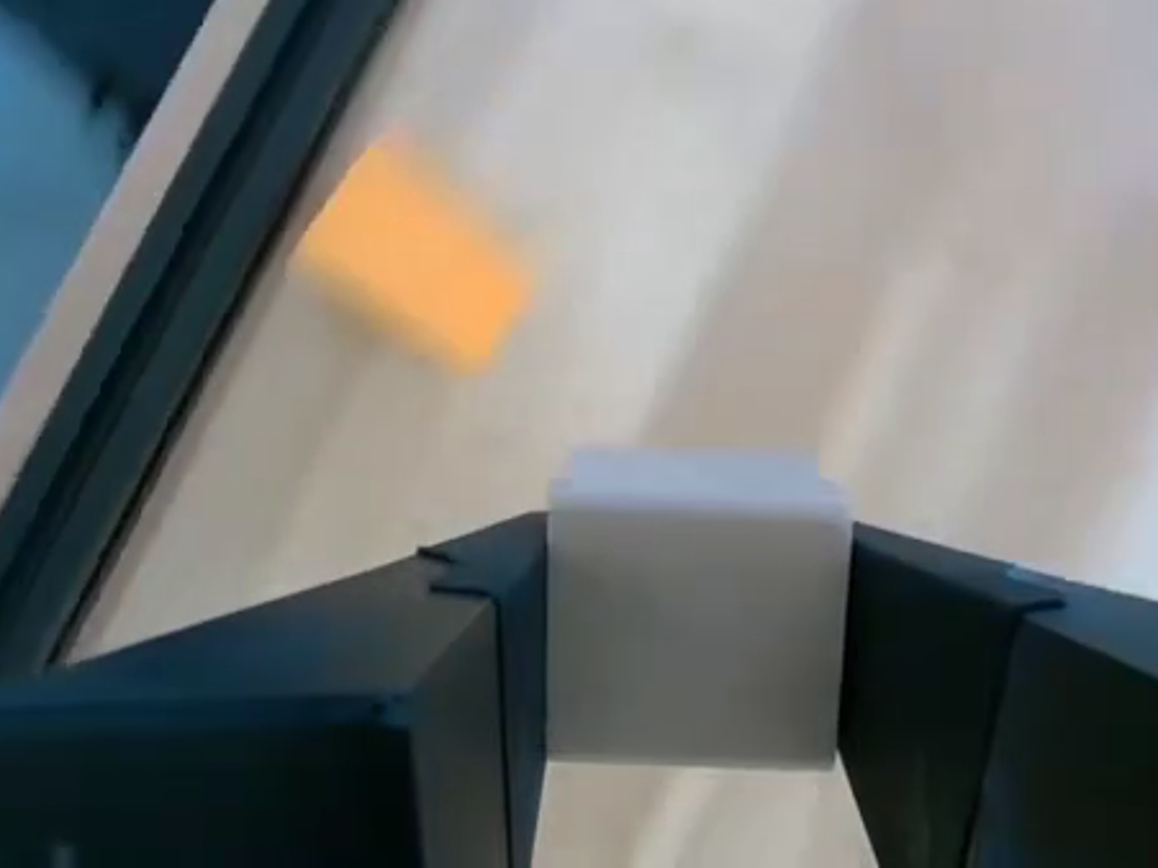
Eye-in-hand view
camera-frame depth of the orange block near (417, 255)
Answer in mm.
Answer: 196 millimeters.
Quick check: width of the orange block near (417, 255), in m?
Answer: 0.056 meters.
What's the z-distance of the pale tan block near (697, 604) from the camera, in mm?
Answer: 93 millimeters.
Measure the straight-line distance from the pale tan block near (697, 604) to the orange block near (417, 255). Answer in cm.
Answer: 13.1 centimeters.
